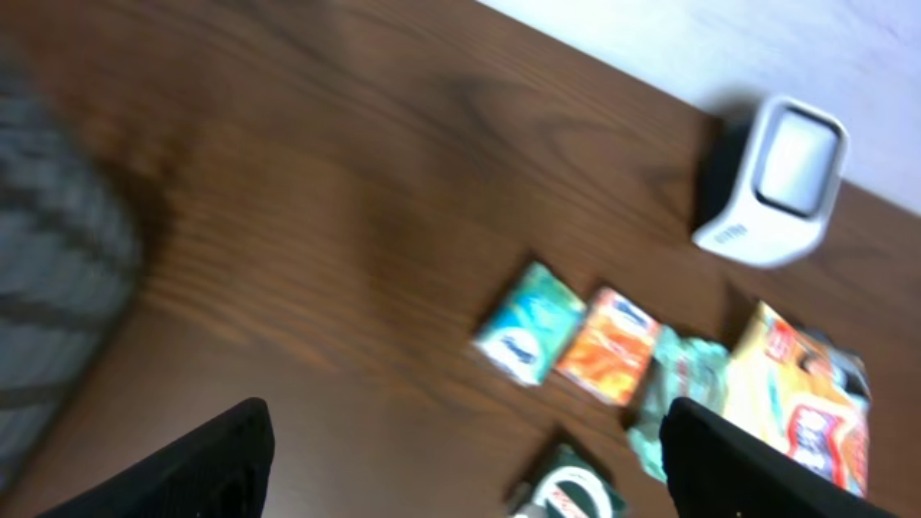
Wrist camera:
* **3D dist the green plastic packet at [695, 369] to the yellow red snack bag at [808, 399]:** 9.5 cm
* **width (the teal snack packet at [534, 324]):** 7.5 cm
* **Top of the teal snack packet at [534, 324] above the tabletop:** 3.4 cm
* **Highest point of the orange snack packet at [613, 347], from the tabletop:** 3.1 cm
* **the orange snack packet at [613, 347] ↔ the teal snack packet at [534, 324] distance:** 6.6 cm
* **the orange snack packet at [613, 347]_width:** 5.8 cm
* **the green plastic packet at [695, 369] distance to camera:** 34.9 cm
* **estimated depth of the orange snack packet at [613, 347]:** 34.6 cm
